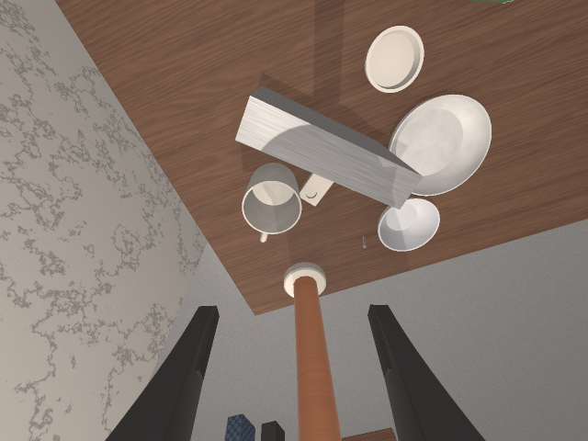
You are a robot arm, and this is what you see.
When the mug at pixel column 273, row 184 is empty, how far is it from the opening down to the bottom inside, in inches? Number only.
3.5
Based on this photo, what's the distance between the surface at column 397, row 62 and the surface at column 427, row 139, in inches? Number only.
5.0
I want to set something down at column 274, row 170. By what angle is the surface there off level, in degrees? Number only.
88
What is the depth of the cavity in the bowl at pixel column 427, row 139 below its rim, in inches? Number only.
1.3
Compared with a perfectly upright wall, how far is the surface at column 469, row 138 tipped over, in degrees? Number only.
50
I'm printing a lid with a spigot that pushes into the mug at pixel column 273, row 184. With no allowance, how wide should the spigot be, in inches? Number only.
3.2
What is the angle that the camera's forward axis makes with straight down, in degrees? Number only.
29
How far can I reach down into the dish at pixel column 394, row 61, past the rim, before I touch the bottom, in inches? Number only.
0.6
